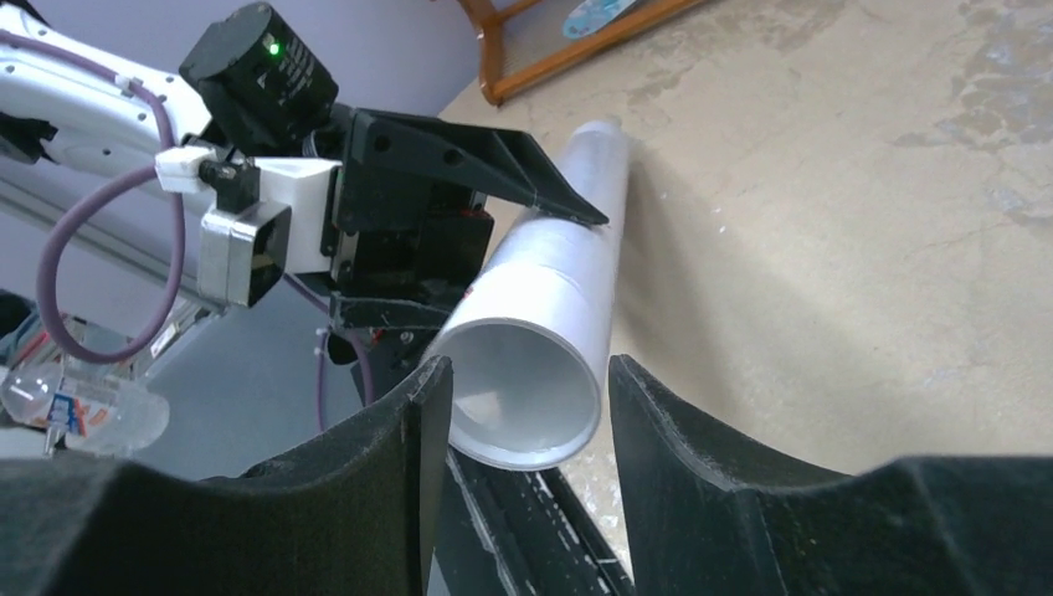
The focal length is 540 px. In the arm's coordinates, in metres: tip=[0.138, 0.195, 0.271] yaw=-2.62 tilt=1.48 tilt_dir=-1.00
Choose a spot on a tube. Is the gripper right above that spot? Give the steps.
Tube: pixel (560, 255)
Going straight down, the gripper lands at: (752, 522)
Error right in the picture ~ -0.014 m
Error up in the picture ~ 0.074 m
Picture right, in the arm's axes = (cos(yaw), sin(yaw)) = (cos(-2.62), sin(-2.62)) = (-0.867, -0.498)
Picture up, in the arm's axes = (-sin(yaw), cos(yaw)) = (0.498, -0.867)
Move = error right * picture right + error up * picture up = -0.014 * (-0.867, -0.498) + 0.074 * (0.498, -0.867) = (0.049, -0.057) m
New position = tip + move = (0.138, 0.195) + (0.049, -0.057) = (0.187, 0.138) m
Length of the move = sqrt(0.049**2 + (-0.057)**2) = 0.075 m
Lined up (within 0.02 m)? 0.075 >= 0.02, so no
